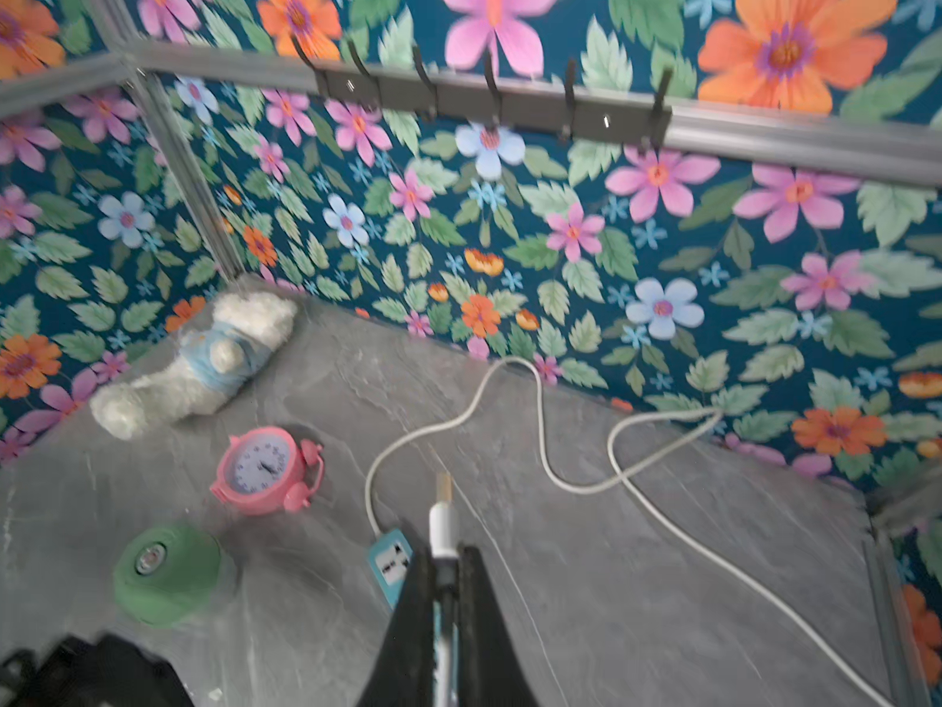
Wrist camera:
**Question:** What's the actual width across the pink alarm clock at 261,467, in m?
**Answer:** Roughly 0.14 m.

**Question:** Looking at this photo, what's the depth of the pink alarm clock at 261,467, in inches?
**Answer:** Roughly 22 in.

